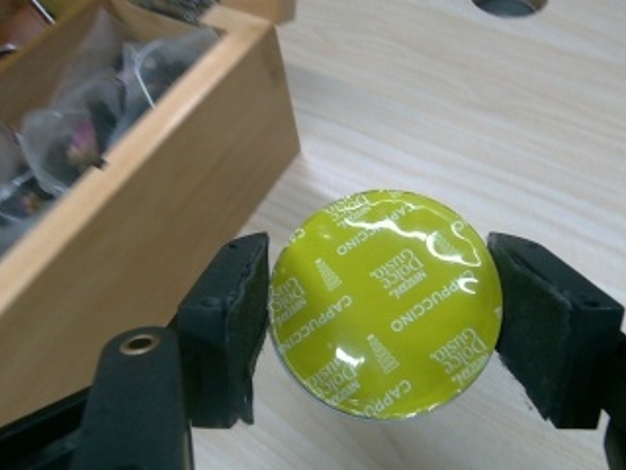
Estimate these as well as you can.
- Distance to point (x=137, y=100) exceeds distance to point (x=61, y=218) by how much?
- Seen from the camera, point (x=137, y=100) lies further off than point (x=61, y=218) by about 1.7 in.
